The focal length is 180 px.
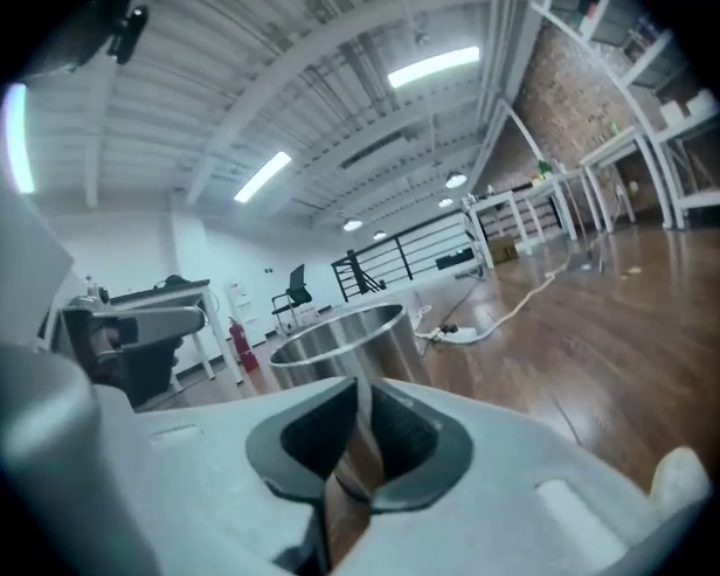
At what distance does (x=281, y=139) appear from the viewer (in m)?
2.222

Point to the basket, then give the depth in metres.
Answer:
(339,334), 0.379 metres

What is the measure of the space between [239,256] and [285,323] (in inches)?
65.38

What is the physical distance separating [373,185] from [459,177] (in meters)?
2.305

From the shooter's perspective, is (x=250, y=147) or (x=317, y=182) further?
(x=317, y=182)

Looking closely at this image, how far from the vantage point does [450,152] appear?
3608 mm

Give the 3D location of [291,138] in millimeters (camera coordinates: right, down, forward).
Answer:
(-1141, -2459, 2291)

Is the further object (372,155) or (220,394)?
(372,155)

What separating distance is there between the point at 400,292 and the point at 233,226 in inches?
139.64

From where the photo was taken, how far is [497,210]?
1728 mm

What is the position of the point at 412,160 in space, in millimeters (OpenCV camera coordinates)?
(1377, -3446, 4032)

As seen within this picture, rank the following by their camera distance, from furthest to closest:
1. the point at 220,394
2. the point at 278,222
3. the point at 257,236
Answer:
the point at 278,222 → the point at 257,236 → the point at 220,394

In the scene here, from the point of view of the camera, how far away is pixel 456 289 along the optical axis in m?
1.494

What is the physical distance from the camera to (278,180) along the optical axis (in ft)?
10.487

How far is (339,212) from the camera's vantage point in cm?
513.7

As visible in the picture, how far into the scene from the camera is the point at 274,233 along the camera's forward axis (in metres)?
4.057

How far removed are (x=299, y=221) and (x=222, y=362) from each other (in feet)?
14.100

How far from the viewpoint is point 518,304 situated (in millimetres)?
655
